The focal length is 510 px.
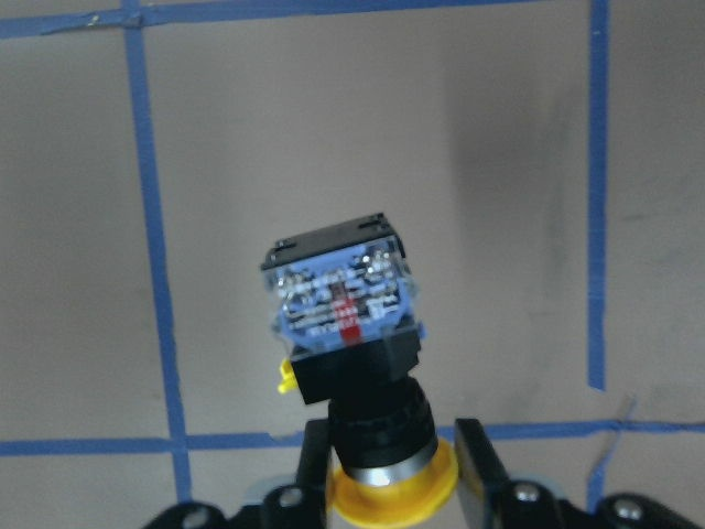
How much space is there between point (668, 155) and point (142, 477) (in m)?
0.348

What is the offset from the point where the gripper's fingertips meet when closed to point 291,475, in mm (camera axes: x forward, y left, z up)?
(143, 49, -67)

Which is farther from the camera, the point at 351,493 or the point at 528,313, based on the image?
the point at 528,313

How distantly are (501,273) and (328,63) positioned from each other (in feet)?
0.478

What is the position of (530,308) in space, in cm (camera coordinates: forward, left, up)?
(28.4, -9.8, -2.3)

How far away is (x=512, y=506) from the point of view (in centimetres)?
10.8

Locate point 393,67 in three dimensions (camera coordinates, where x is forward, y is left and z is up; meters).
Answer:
(0.266, -0.021, 0.103)

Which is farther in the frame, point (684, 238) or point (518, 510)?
point (684, 238)

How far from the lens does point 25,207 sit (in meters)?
0.283

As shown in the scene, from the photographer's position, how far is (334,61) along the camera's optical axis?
0.267 metres

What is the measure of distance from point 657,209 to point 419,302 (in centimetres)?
13.6

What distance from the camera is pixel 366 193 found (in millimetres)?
277

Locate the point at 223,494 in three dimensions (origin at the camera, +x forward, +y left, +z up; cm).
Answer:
(30.7, 7.9, -13.7)

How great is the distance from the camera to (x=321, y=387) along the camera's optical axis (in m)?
0.129

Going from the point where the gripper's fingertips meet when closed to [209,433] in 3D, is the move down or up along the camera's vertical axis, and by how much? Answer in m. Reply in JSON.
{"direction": "down", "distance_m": 0.041}

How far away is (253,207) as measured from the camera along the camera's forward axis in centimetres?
28.0

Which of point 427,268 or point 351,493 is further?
point 427,268

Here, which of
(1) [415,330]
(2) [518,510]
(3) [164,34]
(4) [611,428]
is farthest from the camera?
(4) [611,428]

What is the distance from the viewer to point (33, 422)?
303 millimetres

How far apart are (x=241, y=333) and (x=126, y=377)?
2.90 inches

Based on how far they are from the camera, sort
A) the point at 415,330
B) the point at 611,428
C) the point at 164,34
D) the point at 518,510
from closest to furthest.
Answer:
1. the point at 518,510
2. the point at 415,330
3. the point at 164,34
4. the point at 611,428

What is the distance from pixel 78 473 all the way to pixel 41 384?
0.194ft

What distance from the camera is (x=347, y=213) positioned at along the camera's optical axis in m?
0.279

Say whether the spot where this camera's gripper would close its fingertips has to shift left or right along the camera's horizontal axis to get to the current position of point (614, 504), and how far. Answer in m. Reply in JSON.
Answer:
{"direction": "right", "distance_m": 0.041}

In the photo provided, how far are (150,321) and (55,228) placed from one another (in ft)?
0.240

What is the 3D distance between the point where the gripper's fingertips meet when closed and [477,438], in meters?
0.030

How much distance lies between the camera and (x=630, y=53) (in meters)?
0.261
